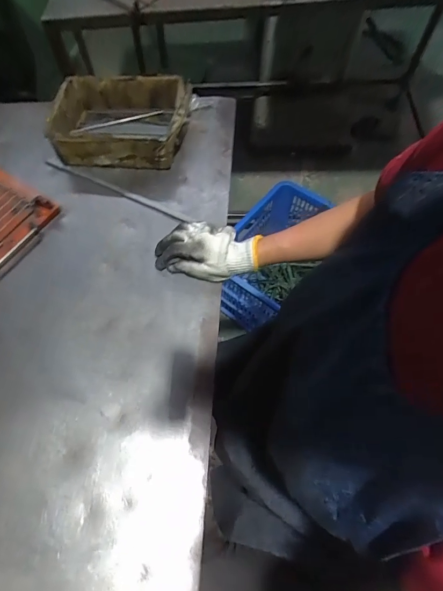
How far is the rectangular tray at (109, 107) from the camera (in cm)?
69.5
